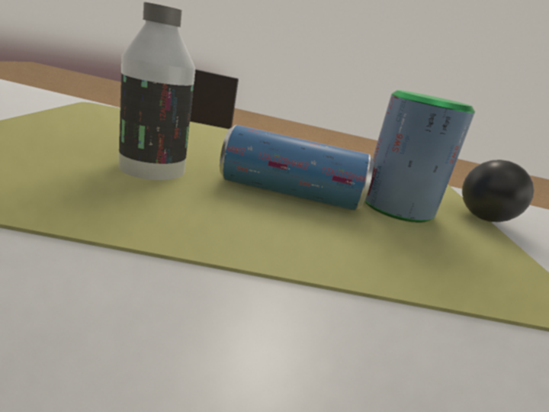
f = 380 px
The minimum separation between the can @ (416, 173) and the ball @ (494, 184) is 0.03 metres.
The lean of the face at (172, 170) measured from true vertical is 0 degrees.
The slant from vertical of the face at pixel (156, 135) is 0 degrees.
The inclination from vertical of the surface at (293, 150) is 48 degrees.
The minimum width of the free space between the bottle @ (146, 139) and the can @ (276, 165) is 0.03 metres.
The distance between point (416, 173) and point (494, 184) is 0.09 metres.
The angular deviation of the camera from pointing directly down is 68 degrees.
